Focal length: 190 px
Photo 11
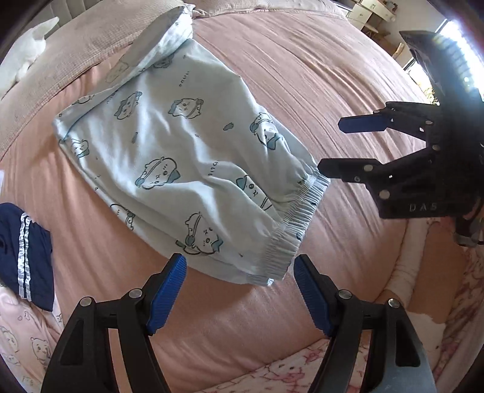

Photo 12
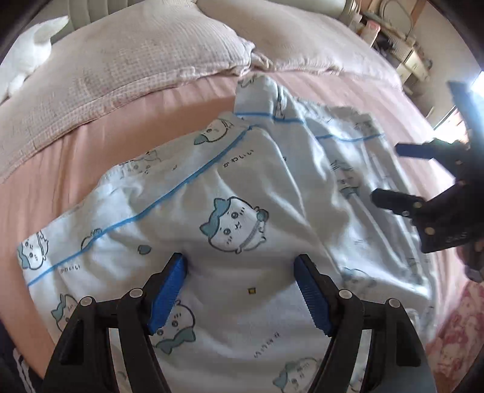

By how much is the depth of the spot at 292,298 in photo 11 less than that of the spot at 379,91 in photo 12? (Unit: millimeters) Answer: 141mm
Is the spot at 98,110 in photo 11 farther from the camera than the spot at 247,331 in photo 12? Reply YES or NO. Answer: YES
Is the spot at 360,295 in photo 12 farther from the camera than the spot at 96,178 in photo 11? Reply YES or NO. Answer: NO
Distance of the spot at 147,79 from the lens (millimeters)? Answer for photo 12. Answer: 151mm
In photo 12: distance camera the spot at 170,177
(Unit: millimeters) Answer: 128mm
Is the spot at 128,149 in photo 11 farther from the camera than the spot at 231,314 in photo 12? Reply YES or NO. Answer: YES
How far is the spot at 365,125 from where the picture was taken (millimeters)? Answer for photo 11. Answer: 155mm
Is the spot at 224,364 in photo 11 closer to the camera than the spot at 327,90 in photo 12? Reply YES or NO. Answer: YES
